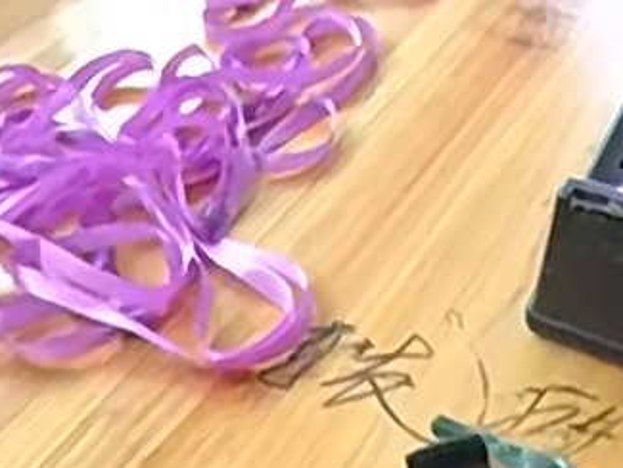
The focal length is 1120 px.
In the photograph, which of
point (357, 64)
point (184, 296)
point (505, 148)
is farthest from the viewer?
point (357, 64)

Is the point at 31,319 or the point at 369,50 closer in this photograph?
the point at 31,319

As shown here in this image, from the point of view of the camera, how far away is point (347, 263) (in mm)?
473

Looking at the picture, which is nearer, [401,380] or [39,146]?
[401,380]

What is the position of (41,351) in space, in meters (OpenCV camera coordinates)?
(-0.107, 0.047, 0.446)

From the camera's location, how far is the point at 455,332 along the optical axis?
0.434 m

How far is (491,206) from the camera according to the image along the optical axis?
492mm

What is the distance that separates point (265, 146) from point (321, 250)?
0.273 ft

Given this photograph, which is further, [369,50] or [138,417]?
[369,50]

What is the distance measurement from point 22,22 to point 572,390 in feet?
1.487

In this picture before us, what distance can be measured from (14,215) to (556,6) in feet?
1.030

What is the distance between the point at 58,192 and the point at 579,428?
255mm

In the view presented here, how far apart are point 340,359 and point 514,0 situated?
28.9cm

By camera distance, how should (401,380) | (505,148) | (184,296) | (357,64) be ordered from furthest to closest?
1. (357,64)
2. (505,148)
3. (184,296)
4. (401,380)

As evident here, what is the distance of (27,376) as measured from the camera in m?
0.442

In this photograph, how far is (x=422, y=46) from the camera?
606mm

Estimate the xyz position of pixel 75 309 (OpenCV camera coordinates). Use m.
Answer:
(-0.096, 0.031, 0.456)

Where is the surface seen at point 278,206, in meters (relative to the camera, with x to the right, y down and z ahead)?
(-0.015, -0.013, 0.510)

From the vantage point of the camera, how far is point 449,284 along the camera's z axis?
0.455m

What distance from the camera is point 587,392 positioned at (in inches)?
15.89

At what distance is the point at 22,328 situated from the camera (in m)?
0.455

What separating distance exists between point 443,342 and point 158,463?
117 millimetres

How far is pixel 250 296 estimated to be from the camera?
461 millimetres
